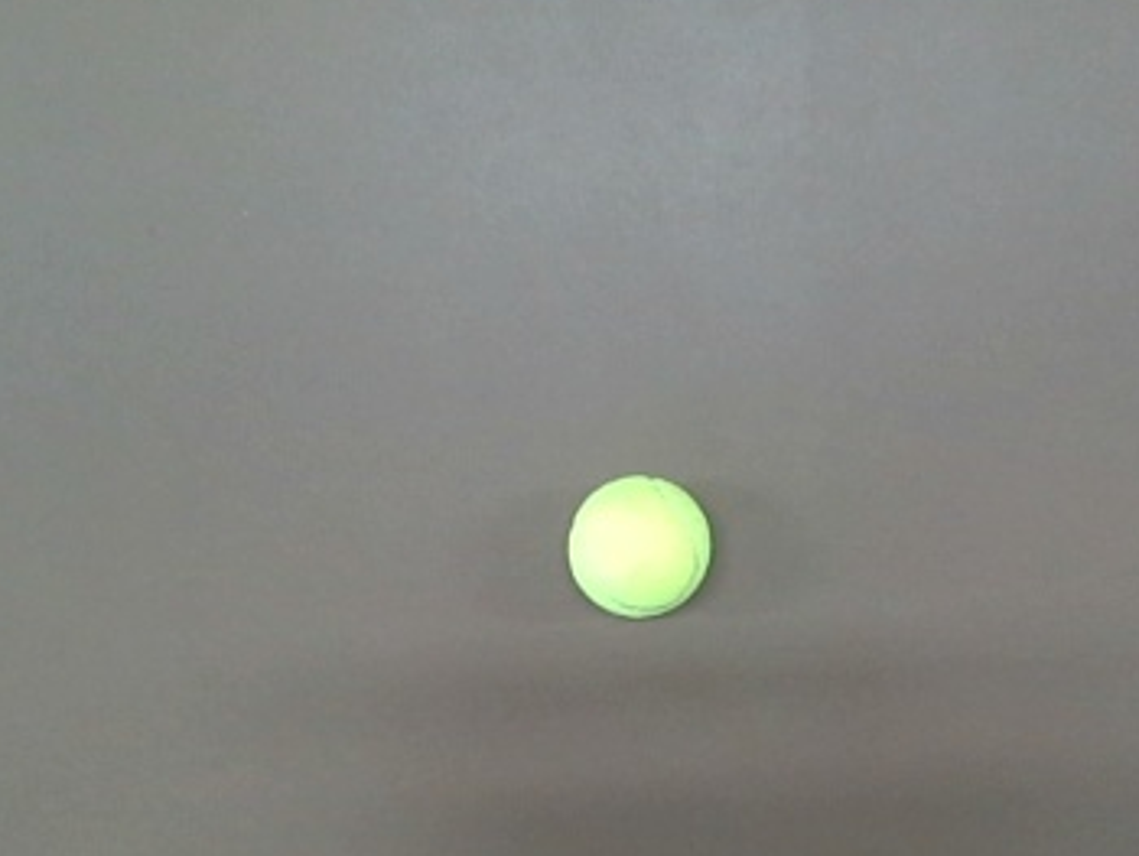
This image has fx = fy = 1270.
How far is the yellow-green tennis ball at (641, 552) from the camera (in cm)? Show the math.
True size ≈ 6.4 cm
Endpoints: (641, 476), (641, 616)
Apparent size = 616 - 476 = 140 px
Distance from the camera = focal length × true size / apparent size = 1270 × 6.4 / 140 = 58.1 cm
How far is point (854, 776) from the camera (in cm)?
63.8
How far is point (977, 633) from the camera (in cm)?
62.6
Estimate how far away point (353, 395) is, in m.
0.610
